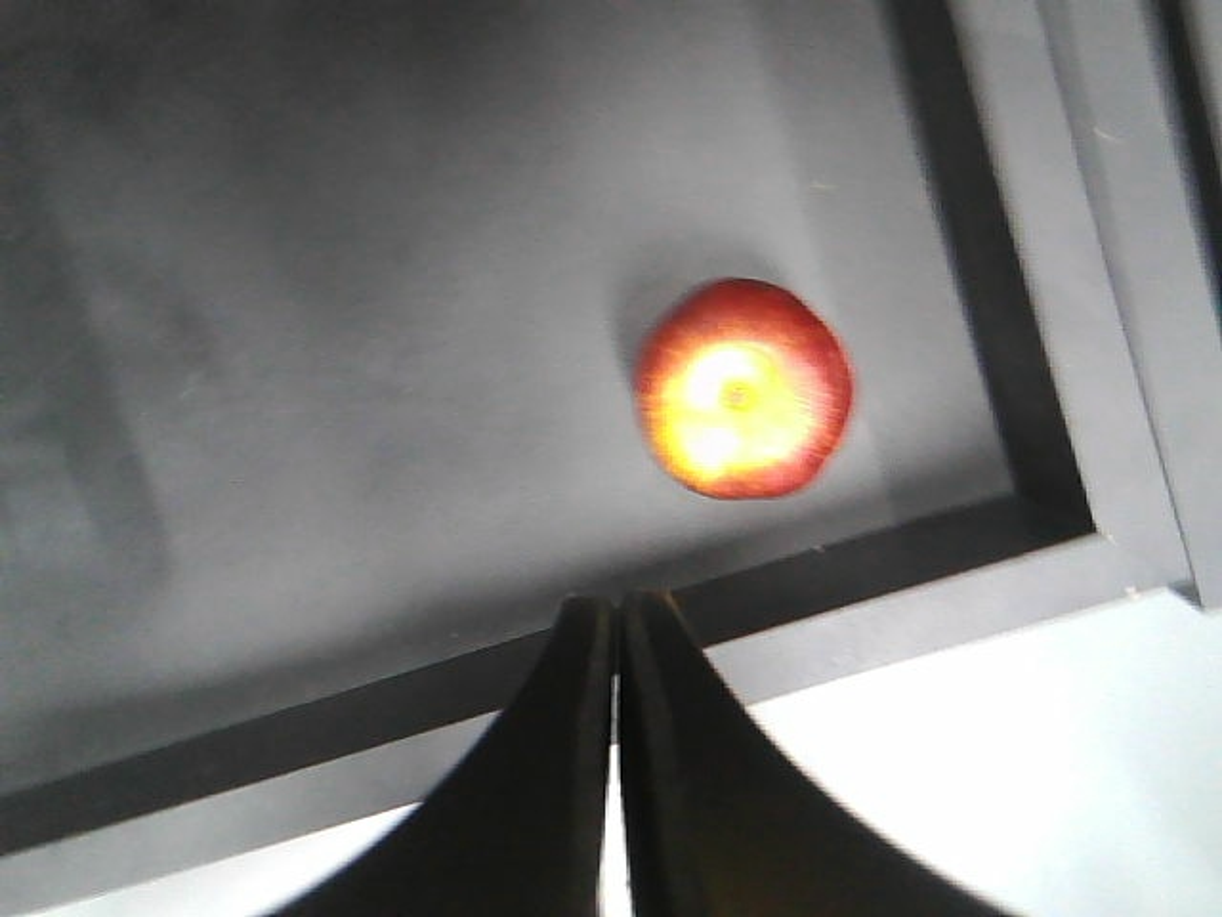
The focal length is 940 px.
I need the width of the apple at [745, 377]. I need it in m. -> Around 0.068 m across.
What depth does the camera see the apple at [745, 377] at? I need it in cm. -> That's 28.7 cm.
